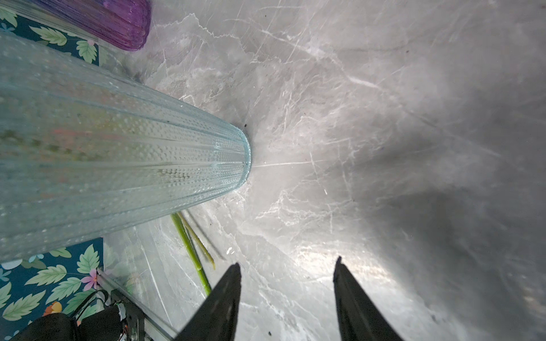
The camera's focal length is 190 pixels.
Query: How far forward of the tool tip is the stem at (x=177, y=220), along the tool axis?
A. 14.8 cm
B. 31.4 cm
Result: A
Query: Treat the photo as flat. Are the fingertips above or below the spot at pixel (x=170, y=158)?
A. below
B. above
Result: A
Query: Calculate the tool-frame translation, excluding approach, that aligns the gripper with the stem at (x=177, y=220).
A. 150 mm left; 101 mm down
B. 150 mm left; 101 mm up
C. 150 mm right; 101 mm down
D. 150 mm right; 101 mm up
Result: A
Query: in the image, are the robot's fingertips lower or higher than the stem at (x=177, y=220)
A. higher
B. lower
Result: B
